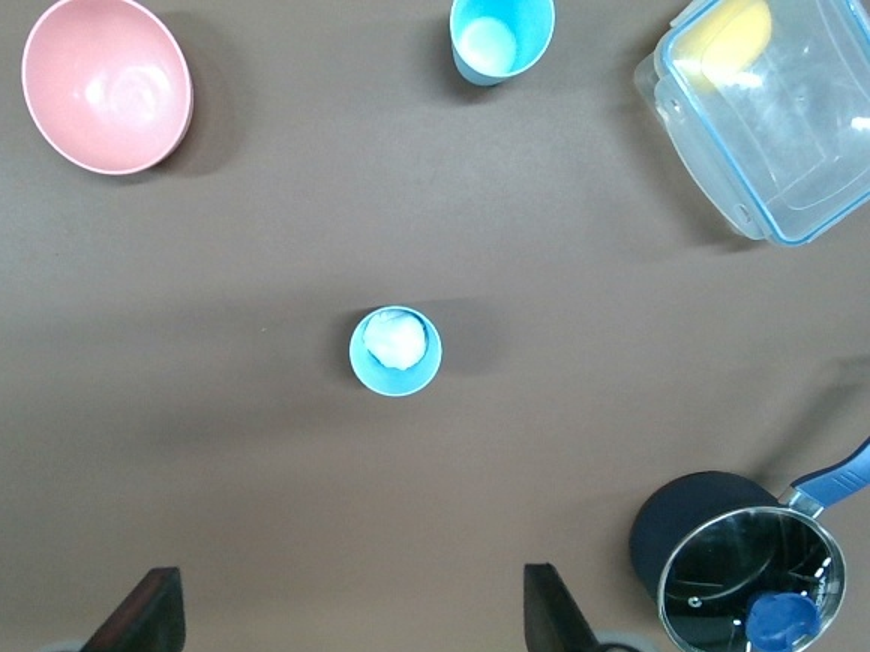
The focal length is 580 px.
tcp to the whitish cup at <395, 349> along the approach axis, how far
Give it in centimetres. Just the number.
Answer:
37.8
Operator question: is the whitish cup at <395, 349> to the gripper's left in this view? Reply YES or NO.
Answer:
NO
